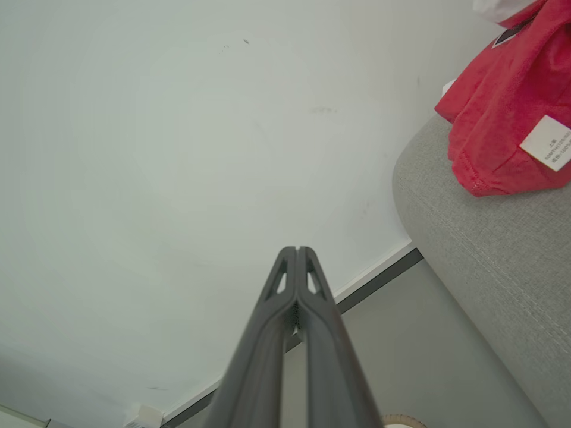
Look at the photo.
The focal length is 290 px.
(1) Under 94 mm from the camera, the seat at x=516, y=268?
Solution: No
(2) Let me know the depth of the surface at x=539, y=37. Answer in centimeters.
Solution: 17.4 cm
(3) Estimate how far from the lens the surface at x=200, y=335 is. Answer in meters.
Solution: 0.788 m
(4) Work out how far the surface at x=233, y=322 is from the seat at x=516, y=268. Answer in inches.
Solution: 27.4 in
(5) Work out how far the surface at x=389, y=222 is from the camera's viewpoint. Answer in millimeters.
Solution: 655 mm
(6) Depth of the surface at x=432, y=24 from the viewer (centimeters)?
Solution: 48.5 cm
